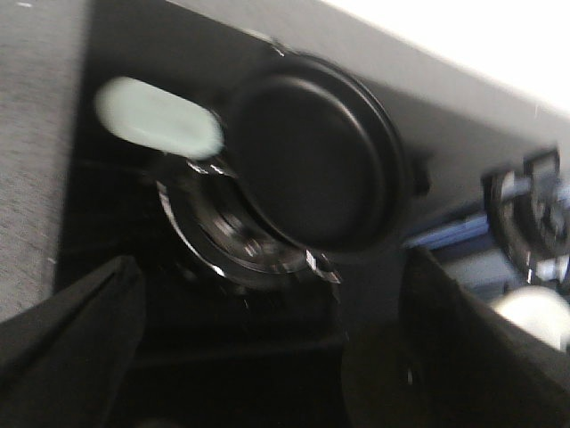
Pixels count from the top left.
Prompt: Could you tell me how far apart the point at column 351, row 260 and the point at column 268, row 318 really are? Reply in plain English.
Response: The straight-line distance between the point at column 351, row 260 and the point at column 268, row 318 is 0.087 m.

Prompt: Work out how far the point at column 351, row 260 is from the camera's viewpoint. Reply in plain English.
Response: As far as I can tell, the point at column 351, row 260 is 0.296 m from the camera.

Prompt: Can you tell if the point at column 251, row 376 is closer to the camera than the point at column 391, row 47? Reply YES or NO.
Response: YES

